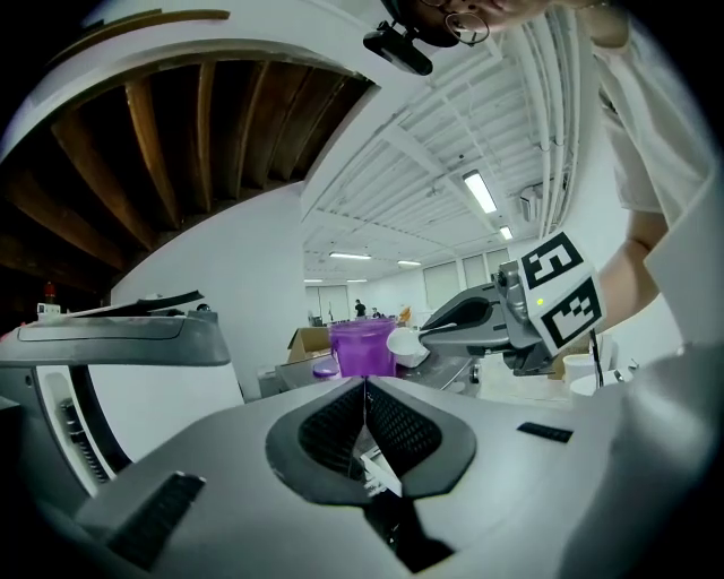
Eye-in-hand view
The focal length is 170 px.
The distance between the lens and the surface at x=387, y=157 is 1.64 m.
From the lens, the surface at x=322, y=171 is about 1.46 m away.
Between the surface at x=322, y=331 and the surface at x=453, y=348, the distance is 1.18 m.
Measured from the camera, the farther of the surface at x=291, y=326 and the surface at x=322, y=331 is the surface at x=291, y=326.
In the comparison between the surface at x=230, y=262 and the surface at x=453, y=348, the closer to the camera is the surface at x=453, y=348.
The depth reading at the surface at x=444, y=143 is 1.38 m.
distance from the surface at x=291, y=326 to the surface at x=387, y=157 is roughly 2.17 m
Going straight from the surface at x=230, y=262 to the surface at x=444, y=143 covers 2.43 m.
